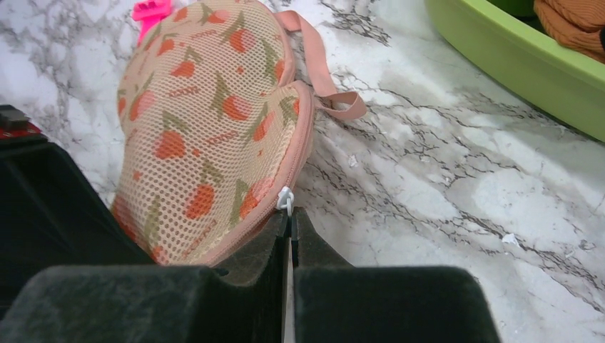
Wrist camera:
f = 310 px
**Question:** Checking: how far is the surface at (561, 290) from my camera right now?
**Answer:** approx. 19.2 cm

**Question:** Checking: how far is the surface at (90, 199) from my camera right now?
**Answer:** approx. 14.3 cm

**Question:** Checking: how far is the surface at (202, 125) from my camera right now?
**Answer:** approx. 18.3 cm

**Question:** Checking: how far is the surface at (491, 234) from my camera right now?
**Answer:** approx. 21.2 cm

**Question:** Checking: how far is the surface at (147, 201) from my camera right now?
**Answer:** approx. 16.5 cm

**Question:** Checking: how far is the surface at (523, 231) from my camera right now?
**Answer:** approx. 20.7 cm

